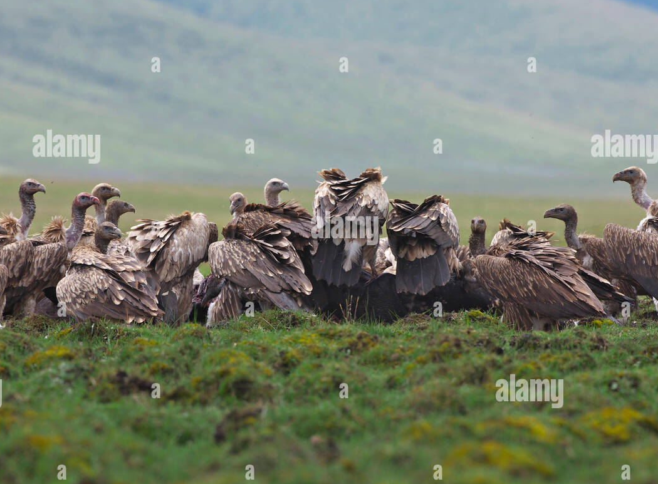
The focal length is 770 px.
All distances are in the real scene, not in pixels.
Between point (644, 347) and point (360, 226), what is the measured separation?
4.57m

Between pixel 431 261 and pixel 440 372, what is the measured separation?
462cm

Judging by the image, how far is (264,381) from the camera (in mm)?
6985

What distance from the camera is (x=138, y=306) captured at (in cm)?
1005

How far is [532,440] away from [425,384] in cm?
158

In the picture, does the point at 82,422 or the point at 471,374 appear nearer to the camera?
the point at 82,422

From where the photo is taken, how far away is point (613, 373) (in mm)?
7146

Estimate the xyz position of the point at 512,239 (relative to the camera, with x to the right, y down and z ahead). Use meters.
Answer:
(2.84, -0.04, 11.87)

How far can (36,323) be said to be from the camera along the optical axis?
1058 centimetres

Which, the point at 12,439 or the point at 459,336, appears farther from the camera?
the point at 459,336

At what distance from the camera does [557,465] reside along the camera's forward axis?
5.03m

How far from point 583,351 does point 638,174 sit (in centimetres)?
692

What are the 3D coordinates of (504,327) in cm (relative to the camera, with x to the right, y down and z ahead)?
(245, 119, 1063)

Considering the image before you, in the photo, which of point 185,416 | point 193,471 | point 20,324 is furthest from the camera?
point 20,324

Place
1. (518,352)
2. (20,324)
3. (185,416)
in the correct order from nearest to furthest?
(185,416) < (518,352) < (20,324)

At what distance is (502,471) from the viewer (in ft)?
15.6

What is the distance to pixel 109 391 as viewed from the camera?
675 centimetres

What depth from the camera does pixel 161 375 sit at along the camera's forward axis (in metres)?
7.44

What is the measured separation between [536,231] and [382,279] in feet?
8.20

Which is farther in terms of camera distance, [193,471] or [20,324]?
[20,324]

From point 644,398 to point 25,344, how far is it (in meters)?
6.35

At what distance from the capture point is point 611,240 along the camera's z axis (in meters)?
11.6

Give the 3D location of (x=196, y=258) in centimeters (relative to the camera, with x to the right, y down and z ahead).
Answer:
(-202, 25, 1178)
